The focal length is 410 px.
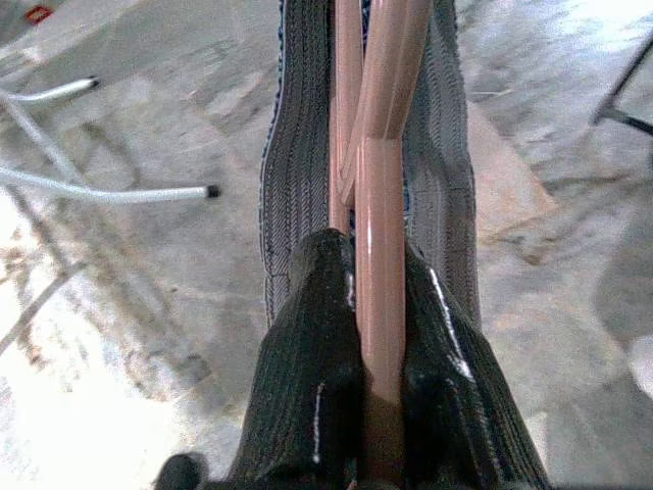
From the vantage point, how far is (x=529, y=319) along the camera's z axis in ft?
2.372

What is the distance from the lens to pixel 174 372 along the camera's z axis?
74.2 cm

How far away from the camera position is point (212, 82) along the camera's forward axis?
1067 millimetres

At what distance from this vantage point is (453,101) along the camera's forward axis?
0.133m

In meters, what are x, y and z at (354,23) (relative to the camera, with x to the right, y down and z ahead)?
(0.006, -0.047, 0.090)

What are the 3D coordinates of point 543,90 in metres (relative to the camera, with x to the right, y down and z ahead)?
(0.501, -0.350, 0.956)

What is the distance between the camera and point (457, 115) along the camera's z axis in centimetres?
13.3

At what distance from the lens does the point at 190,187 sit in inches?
36.23

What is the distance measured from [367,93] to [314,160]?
0.064m

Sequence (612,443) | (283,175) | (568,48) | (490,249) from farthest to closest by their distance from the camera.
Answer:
(568,48)
(490,249)
(612,443)
(283,175)

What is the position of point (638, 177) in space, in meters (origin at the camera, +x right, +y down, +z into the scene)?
(0.634, -0.131, 0.843)

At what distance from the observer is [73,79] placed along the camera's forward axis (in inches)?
44.64

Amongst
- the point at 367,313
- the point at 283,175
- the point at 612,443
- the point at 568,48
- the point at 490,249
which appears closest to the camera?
the point at 367,313

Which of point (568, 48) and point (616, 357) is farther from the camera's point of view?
point (568, 48)

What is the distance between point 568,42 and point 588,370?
79.8 cm

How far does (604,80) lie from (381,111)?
3.772 feet

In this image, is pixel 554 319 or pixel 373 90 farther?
pixel 554 319

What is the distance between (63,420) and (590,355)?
2.977 ft

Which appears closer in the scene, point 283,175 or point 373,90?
point 373,90

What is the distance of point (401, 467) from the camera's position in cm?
5.9

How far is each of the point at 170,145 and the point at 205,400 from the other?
0.591 meters

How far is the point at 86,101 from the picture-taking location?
3.551 feet

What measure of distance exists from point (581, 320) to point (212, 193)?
0.749 m
